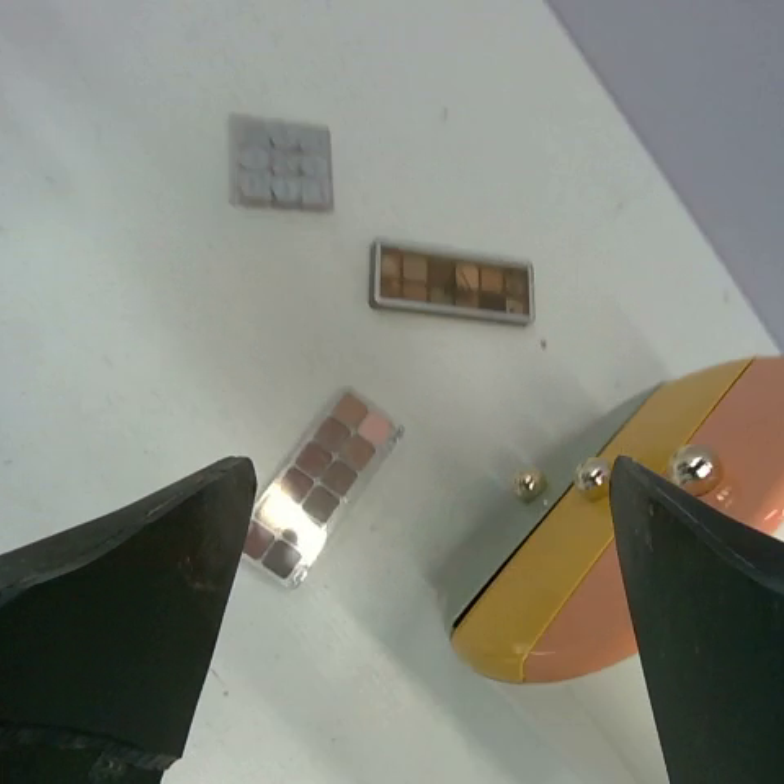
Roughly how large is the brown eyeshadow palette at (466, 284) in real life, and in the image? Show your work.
Actual size ≈ 13.0 cm
Opposite edges: (370, 273), (533, 292)
Size in the image = √((533 - 370)² + (292 - 273)²) = 164 px
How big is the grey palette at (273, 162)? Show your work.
Actual size ≈ 6.9 cm
Opposite edges: (231, 162), (330, 162)
Size in the image = 330 - 231 = 99 px
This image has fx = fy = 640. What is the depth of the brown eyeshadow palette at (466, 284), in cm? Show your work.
Depth = focal length × actual size / size in the image = 640 × 13.0 / 164 = 50.7 cm
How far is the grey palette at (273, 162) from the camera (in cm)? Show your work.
Depth = focal length × actual size / size in the image = 640 × 6.9 / 99 = 44.6 cm
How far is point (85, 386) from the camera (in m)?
0.387
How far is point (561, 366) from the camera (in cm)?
51.0
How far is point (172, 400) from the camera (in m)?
0.403
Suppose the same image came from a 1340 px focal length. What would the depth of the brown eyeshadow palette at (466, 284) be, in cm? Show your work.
Depth = focal length × actual size / size in the image = 1340 × 13.0 / 164 = 106.2 cm
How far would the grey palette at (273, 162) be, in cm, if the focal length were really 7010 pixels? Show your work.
Depth = focal length × actual size / size in the image = 7010 × 6.9 / 99 = 488.6 cm
